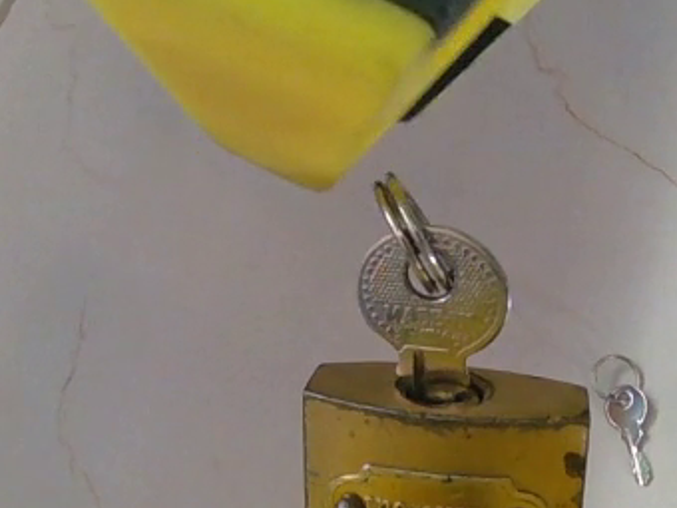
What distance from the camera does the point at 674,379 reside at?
23.0 cm

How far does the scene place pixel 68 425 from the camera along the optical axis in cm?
36.8

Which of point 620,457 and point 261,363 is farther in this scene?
point 261,363

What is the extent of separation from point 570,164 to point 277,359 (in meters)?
0.138

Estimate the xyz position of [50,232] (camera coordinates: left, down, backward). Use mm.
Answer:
(152, -11, -439)

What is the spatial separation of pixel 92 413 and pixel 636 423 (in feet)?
0.792

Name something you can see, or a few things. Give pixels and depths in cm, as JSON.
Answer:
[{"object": "brass padlock", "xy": [443, 497], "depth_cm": 7.9}, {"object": "key", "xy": [433, 297], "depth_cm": 8.8}]

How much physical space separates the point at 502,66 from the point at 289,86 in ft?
0.915

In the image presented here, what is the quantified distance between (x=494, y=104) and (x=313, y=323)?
0.114 metres

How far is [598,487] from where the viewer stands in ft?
0.749

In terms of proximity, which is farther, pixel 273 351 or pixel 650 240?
pixel 273 351

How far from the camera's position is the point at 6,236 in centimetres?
46.1

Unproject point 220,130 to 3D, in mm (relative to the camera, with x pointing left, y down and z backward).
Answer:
(11, -11, -76)

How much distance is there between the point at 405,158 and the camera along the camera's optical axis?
0.328 m

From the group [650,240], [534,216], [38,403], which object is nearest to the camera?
[650,240]

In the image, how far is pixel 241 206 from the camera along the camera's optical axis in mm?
369

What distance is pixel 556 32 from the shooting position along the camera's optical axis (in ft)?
1.026

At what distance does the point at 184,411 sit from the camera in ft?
1.096
